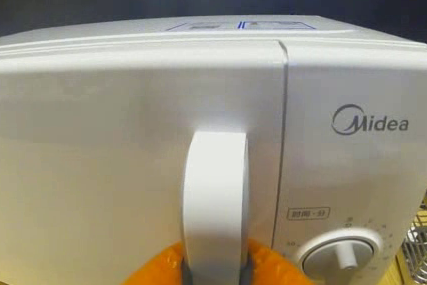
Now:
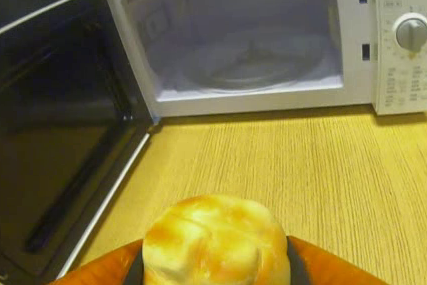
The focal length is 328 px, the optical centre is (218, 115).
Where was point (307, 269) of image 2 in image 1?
on the gripper
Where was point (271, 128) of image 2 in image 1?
out of view
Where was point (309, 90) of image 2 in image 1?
out of view
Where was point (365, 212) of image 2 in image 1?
out of view
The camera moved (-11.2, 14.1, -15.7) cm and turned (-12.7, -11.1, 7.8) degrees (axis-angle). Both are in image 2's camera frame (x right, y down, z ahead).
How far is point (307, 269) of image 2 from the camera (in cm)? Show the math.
In image 1: it moves with the camera, so can't triangulate
Estimated depth ≈ 10.7 cm
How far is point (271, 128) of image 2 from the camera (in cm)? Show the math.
In image 1: out of view, so can't triangulate
Estimated depth ≈ 41.4 cm
